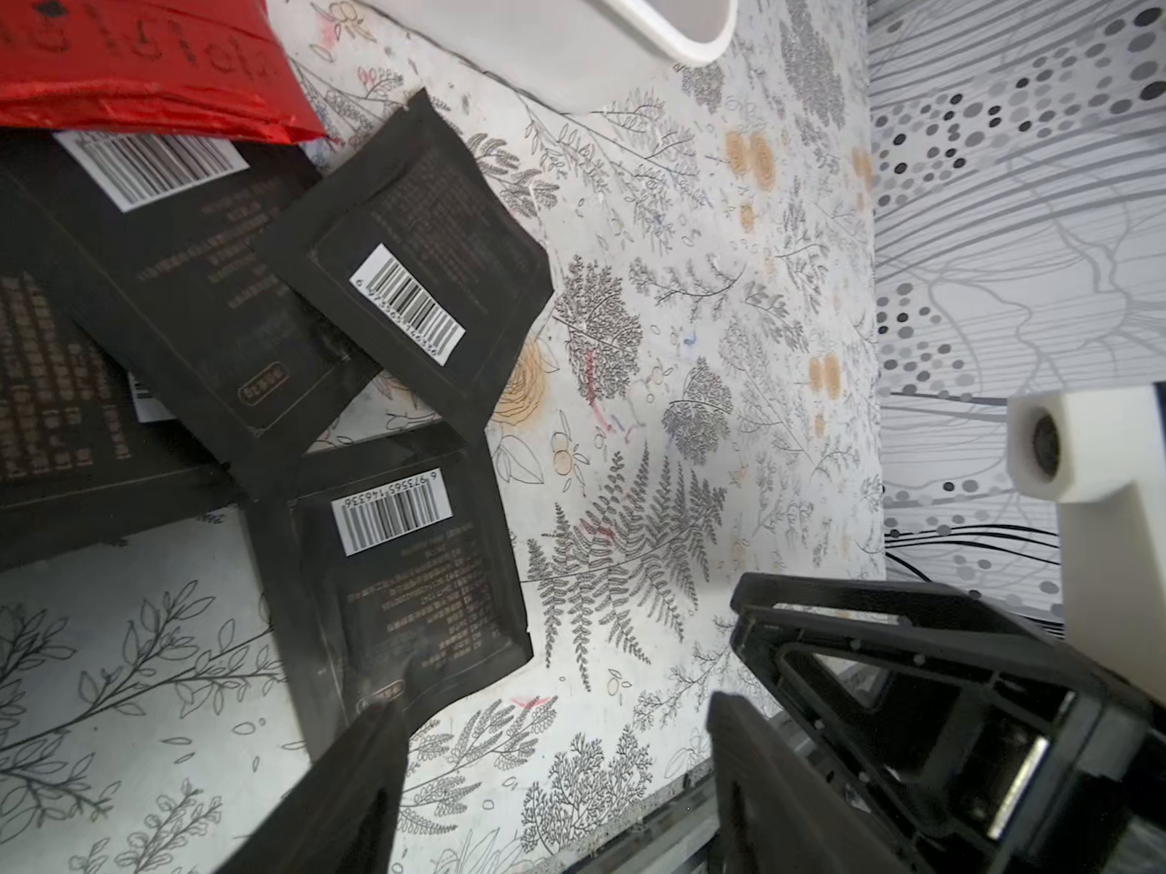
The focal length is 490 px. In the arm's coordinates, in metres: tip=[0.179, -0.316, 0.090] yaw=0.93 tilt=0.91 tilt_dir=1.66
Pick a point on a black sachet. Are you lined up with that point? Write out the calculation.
Black sachet: at (407, 591)
Spot straight below the gripper: (376, 635)
Offset right in the picture: about 0.009 m
Offset up in the picture: about 0.012 m
Picture right, in the arm's axes = (cos(yaw), sin(yaw)) = (cos(0.93), sin(0.93)) = (0.598, 0.802)
Picture up, in the arm's axes = (-sin(yaw), cos(yaw)) = (-0.802, 0.598)
Move = offset right * picture right + offset up * picture up = 0.009 * (0.598, 0.802) + 0.012 * (-0.802, 0.598) = (-0.004, 0.014) m
New position = tip + move = (0.179, -0.316) + (-0.004, 0.014) = (0.175, -0.302) m
Length of the move = sqrt((-0.004)^2 + 0.014^2) = 0.015 m
Lined up (within 0.02 m)? 0.015 < 0.02, so yes
